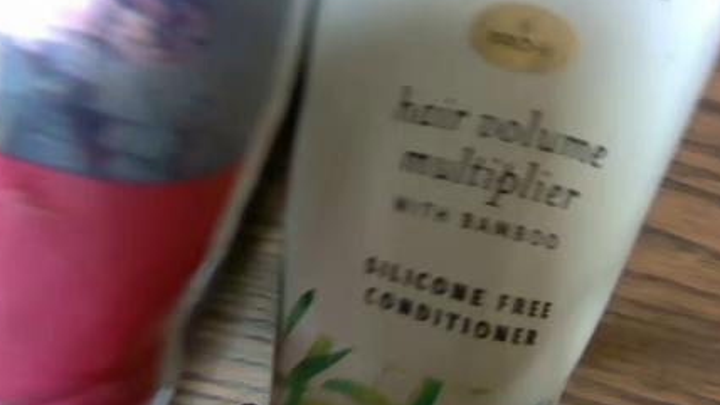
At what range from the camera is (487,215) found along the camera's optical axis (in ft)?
0.240

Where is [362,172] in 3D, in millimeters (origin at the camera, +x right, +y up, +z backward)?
(1, 4, -77)

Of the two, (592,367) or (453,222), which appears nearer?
(453,222)

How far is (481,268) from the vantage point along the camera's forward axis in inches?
2.91

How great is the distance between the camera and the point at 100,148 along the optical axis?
5.4 cm

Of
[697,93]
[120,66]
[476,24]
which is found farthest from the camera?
[697,93]

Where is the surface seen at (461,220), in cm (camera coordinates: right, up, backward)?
(1.4, -0.3, -7.3)

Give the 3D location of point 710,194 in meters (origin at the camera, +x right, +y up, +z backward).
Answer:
(0.066, 0.002, -0.098)

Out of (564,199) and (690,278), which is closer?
(564,199)

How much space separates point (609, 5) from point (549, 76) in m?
0.013

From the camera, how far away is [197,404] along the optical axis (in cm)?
12.0

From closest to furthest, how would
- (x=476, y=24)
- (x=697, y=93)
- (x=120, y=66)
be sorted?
1. (x=120, y=66)
2. (x=476, y=24)
3. (x=697, y=93)

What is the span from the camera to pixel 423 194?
0.243 feet

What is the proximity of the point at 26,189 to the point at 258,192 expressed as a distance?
0.058m

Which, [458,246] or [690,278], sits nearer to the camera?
[458,246]

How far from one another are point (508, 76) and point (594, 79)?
12 millimetres

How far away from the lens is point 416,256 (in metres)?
0.075

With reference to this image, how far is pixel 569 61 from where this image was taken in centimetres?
7.2

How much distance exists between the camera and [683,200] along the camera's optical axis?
0.324 ft

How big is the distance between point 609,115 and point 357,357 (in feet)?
0.162

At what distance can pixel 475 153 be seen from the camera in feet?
0.237

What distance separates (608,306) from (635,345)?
0.010 m
